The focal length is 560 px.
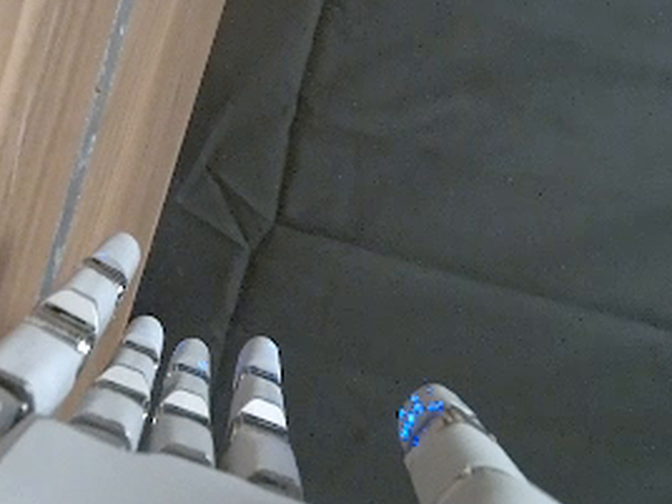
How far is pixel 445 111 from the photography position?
1.804ft

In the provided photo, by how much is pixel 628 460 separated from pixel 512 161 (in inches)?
11.69

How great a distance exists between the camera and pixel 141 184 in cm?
37.9

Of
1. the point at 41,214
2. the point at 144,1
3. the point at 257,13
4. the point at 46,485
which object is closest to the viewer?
the point at 46,485

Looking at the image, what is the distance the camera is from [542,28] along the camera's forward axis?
1.843 feet

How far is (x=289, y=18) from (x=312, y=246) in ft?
0.611

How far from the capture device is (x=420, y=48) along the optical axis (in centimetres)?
54.3

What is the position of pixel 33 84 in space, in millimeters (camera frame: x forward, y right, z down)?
(176, -101, -52)

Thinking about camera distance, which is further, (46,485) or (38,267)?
(38,267)

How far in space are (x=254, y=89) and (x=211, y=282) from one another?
166 mm

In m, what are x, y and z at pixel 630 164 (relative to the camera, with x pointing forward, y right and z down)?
(0.584, 0.257, -0.068)

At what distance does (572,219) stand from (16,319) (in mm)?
504

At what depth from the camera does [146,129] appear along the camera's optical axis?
0.350 metres

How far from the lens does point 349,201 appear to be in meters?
0.538

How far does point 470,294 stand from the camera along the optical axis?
22.17 inches

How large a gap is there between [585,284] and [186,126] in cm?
39.5

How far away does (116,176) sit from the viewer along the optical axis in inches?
12.27

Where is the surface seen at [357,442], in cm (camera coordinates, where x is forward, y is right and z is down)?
(55.0, 1.8, 17.6)

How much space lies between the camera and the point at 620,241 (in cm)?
58.6

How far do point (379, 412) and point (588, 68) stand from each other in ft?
1.112

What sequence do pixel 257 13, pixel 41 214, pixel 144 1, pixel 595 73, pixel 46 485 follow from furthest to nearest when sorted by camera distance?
pixel 595 73 → pixel 257 13 → pixel 144 1 → pixel 41 214 → pixel 46 485

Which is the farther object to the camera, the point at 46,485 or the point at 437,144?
the point at 437,144
